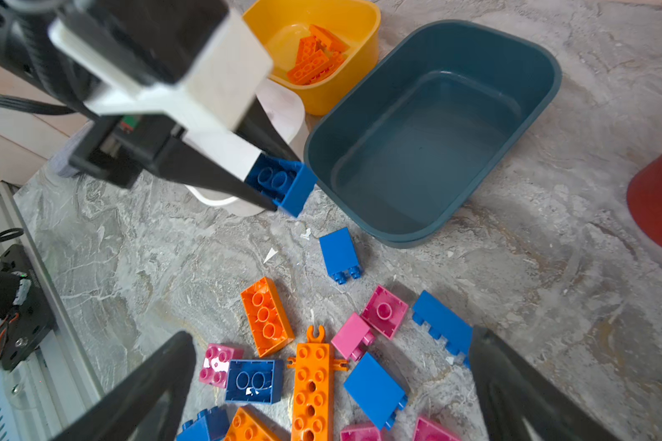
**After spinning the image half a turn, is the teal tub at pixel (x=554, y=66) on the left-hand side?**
Yes.

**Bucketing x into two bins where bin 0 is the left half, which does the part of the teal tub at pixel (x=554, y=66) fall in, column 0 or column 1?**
Column 1.

